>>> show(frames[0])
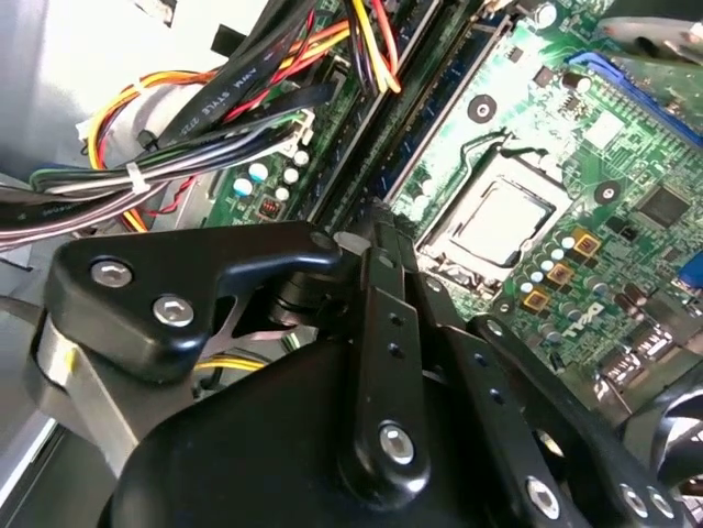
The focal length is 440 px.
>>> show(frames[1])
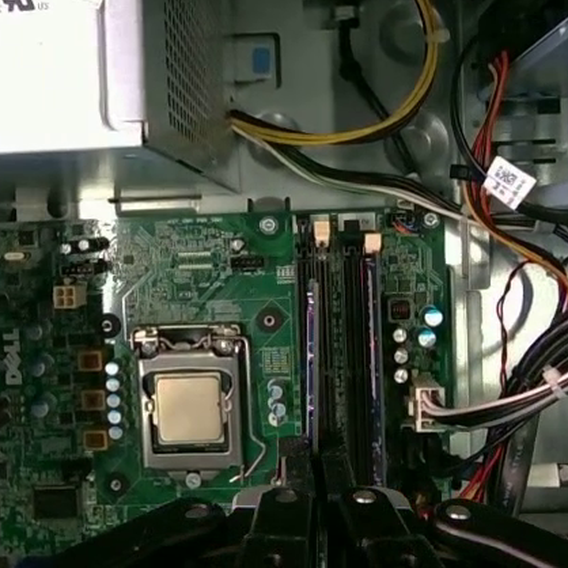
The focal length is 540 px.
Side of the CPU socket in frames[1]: left.
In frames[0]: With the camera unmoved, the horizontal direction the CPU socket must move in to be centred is left.
